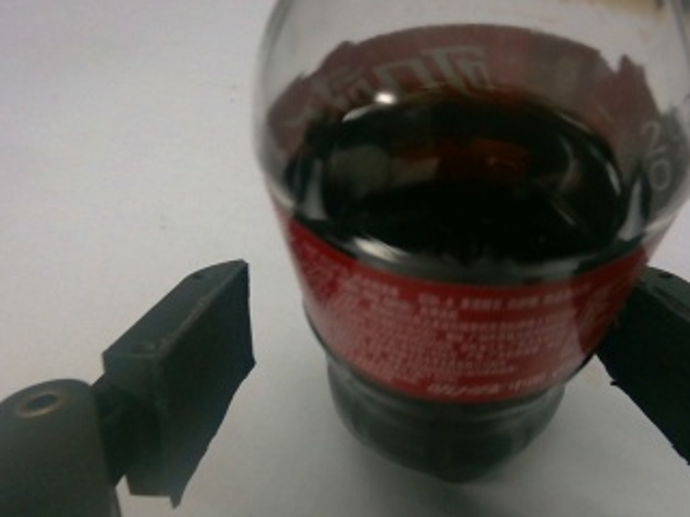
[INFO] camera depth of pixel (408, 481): 12.5 centimetres.
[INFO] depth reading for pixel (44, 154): 24.8 centimetres.
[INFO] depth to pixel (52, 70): 30.9 centimetres.
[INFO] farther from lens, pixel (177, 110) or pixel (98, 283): Pixel (177, 110).
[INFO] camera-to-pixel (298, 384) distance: 14.8 centimetres.
